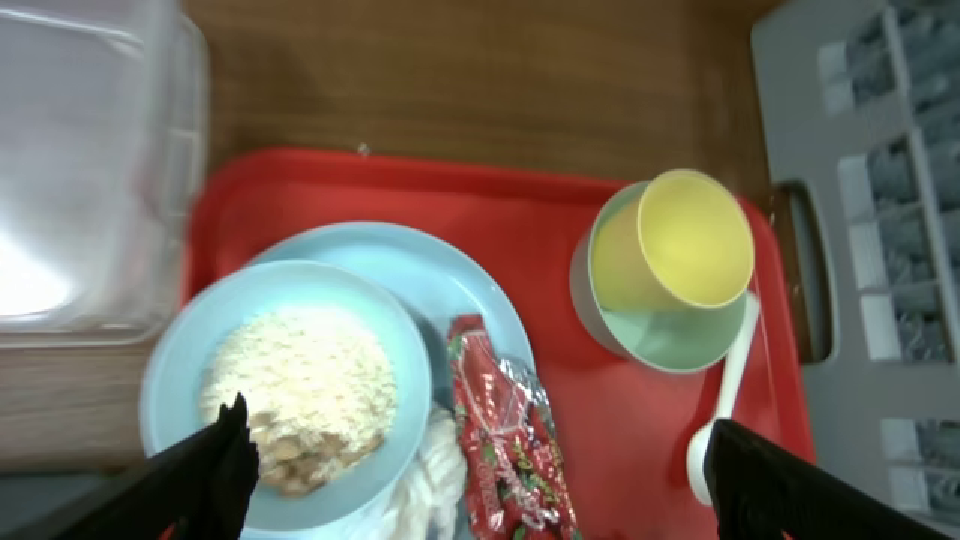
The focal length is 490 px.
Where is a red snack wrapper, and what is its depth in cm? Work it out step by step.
Pixel: (518, 500)
Endpoints: (459, 443), (550, 420)
Span in the image = sqrt((550 - 459)^2 + (443 - 420)^2) = 94 px
Actual span ≈ 5.2 cm
Distance from the camera = focal length * actual span / span in the image = 490 * 5.2 / 94 = 27.1 cm
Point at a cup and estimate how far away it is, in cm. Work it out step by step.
Pixel: (671, 257)
Endpoints: (595, 242), (752, 237)
Span in the image = sqrt((752 - 595)^2 + (242 - 237)^2) = 157 px
Actual span ≈ 8.6 cm
Distance from the camera = focal length * actual span / span in the image = 490 * 8.6 / 157 = 26.8 cm
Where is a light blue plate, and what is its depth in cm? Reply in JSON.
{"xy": [441, 285], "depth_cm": 29.4}
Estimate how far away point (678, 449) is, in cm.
32.8
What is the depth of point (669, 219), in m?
0.268
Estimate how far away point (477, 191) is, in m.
0.317
